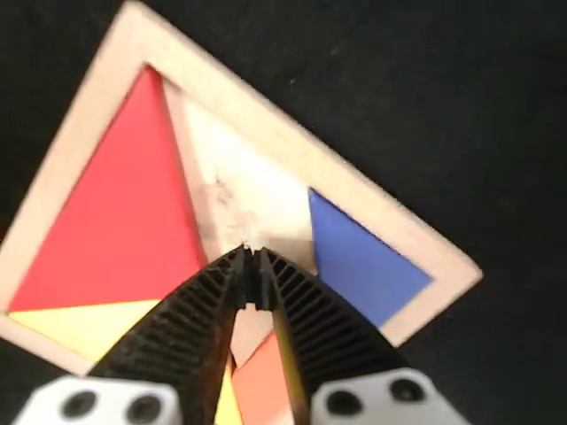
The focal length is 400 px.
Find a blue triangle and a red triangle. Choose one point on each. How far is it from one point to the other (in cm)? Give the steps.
Blue triangle: at (359, 266), depth ≈ 12.4 cm
Red triangle: at (120, 243), depth ≈ 12.1 cm
Offset across the image ≈ 7.3 cm
Depth offset = 12.4 - 12.1 = 0.3 cm
Total distance = √(offset across the image² + depth offset²) = √(7.3² + 0.3²) = 7.3 cm
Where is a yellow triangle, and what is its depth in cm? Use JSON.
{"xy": [87, 329], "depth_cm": 13.8}
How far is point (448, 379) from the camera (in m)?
0.155
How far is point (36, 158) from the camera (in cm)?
11.4
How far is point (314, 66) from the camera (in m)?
0.104
